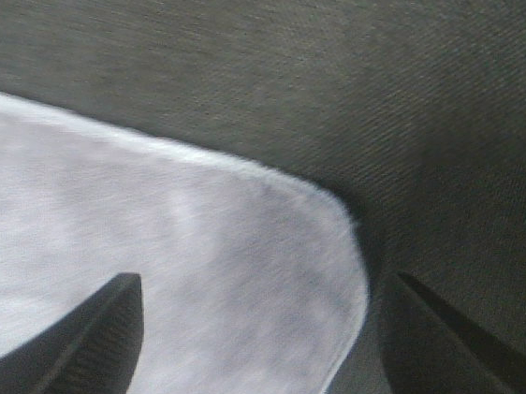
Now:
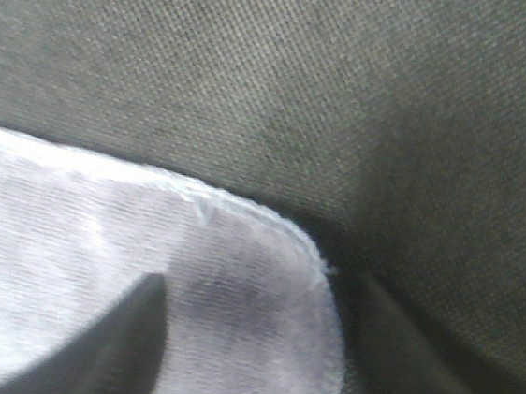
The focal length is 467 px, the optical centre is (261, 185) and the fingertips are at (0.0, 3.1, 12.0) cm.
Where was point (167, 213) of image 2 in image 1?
[230, 189]
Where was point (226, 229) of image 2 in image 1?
[275, 201]
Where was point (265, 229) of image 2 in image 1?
[304, 200]
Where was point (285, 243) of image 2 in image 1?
[320, 209]
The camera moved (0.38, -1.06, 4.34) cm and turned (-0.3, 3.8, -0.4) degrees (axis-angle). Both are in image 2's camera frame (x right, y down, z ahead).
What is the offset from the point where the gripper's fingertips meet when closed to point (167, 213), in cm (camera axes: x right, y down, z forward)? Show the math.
Same point in image 1: (230, 189)
Lens distortion: small
With the camera's turn undone = (230, 189) rotated by (0.3, -3.8, 0.4) degrees = (199, 186)
Parallax in x = 199 - 167 = 32 px
Pixels from centre = 199 - 261 = -62 px
Depth = (focal length * move right - pixels from centre * move ahead) / parallax = (467 * 0.38 - (-62) * 4.34) / 32 = (177.46 - (-269.08)) / 32 = 446.54 / 32 = 14.0 cm
Right of the camera = (x - centre x) * depth / focal length = (167 - 261) * 14.0 / 467 = -2.8 cm
Down from the camera = (y - centre y) * depth / focal length = (213 - 185) * 14.0 / 467 = 0.8 cm
From the fingertips = (right, down, depth) - fingertips = (-2.8, 0.8, 14.0) - (0.0, 3.1, 12.0) = (-2.8, -2.3, 2.0) cm
Would the fingertips close on that exact spot? no
